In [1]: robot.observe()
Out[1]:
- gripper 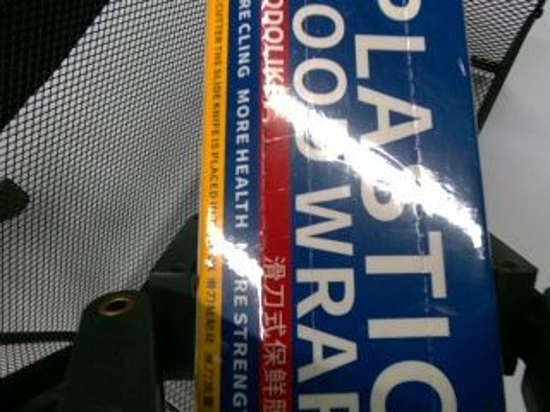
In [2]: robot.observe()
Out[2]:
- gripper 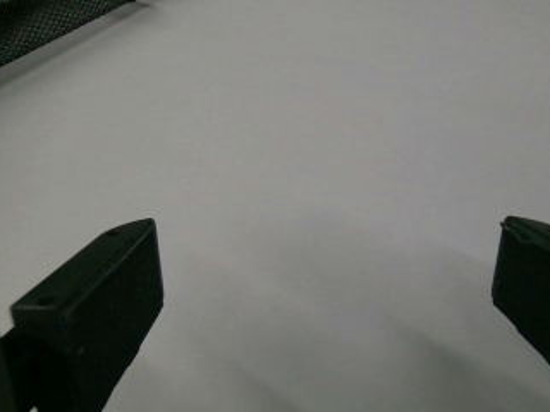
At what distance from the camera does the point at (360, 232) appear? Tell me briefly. Depth: 5.9 inches.
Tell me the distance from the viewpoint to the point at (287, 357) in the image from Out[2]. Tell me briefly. Somewhere near 4.8 inches.
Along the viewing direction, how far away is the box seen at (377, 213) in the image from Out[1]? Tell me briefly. 2.7 inches or so.
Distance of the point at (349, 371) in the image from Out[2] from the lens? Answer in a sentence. It's 4.6 inches away.
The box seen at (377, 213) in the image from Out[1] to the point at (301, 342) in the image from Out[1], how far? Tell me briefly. 1.1 inches
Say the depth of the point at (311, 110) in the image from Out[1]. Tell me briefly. Maybe 2.9 inches.
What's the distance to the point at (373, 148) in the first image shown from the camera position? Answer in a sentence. Its depth is about 2.8 inches.
